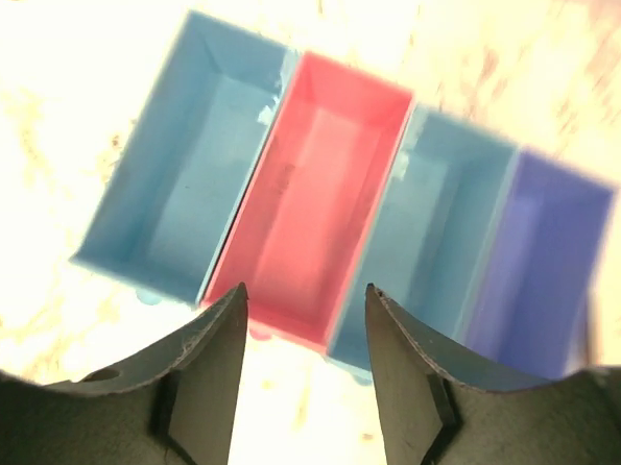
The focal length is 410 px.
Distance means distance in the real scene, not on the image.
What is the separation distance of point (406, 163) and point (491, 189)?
0.074 meters

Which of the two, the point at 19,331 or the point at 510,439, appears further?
the point at 19,331

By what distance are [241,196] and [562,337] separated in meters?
0.223

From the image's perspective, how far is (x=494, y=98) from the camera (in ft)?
1.116

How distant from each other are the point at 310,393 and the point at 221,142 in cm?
19.8

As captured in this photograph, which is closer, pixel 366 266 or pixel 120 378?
pixel 120 378

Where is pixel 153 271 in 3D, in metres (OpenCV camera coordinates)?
(-0.112, 0.028, 0.290)

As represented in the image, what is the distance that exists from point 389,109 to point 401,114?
0.065 ft

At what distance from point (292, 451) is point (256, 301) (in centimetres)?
11.2

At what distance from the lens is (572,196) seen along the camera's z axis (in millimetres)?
291

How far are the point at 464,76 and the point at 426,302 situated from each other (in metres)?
0.190

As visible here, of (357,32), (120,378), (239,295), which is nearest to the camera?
(120,378)

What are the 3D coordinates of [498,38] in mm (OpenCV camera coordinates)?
(160, -166, 347)

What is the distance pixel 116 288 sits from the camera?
0.290 metres

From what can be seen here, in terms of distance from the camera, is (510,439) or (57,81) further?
(57,81)

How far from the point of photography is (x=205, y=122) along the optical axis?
0.306m

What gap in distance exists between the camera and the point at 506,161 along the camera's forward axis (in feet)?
0.854

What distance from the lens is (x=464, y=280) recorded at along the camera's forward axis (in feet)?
0.846

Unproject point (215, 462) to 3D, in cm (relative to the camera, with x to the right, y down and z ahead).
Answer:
(-2.3, 5.6, 9.8)

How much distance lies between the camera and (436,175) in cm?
32.2

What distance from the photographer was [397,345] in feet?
0.307

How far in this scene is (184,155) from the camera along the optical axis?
30.1 centimetres

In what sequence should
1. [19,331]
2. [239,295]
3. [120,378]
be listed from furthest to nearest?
1. [19,331]
2. [239,295]
3. [120,378]
